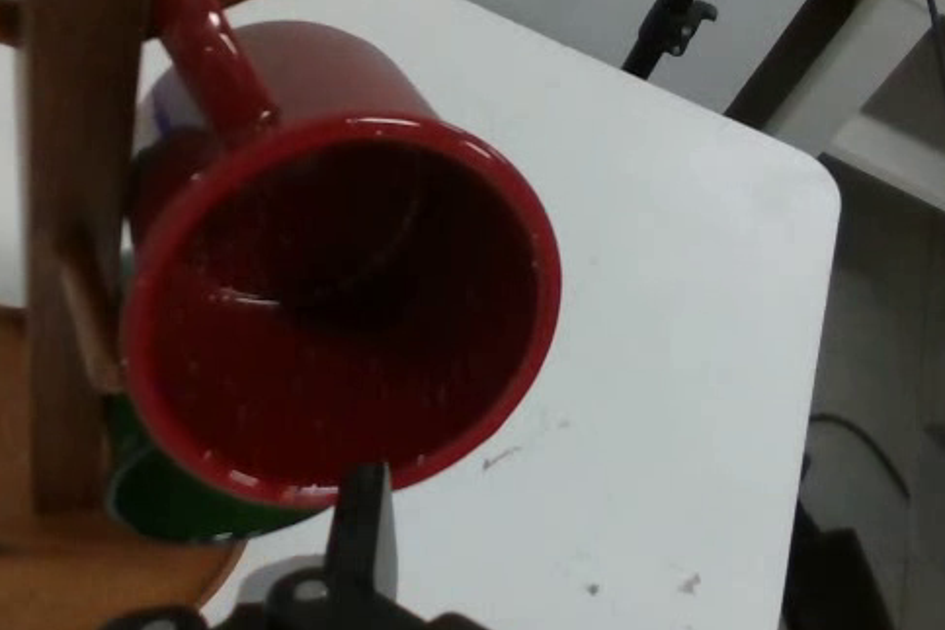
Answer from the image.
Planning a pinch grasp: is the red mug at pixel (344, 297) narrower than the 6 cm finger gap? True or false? False
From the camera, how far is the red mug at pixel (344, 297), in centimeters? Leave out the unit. 35.6
